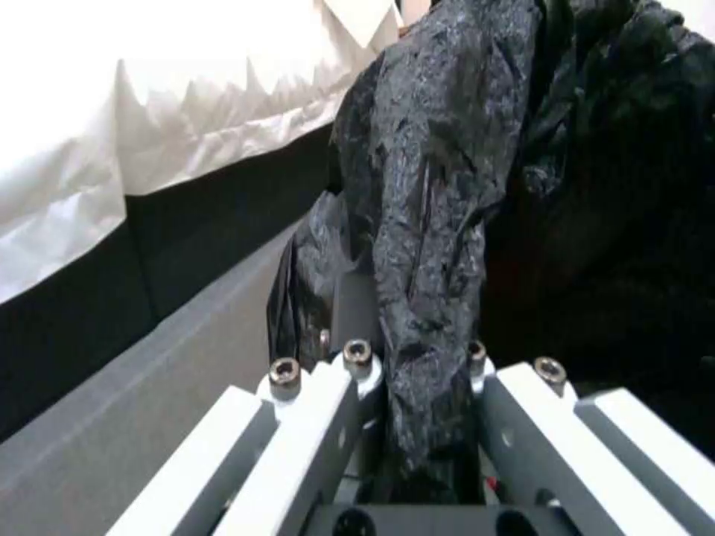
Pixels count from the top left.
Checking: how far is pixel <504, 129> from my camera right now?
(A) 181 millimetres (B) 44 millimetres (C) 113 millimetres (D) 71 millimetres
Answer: C
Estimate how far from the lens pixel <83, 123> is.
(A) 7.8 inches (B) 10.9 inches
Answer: B
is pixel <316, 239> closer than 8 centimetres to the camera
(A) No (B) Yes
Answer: A
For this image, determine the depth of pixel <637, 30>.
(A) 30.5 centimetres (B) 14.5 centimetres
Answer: B
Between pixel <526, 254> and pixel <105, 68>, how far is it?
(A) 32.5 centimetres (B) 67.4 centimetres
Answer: A
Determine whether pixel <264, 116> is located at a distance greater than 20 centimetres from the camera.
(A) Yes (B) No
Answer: A
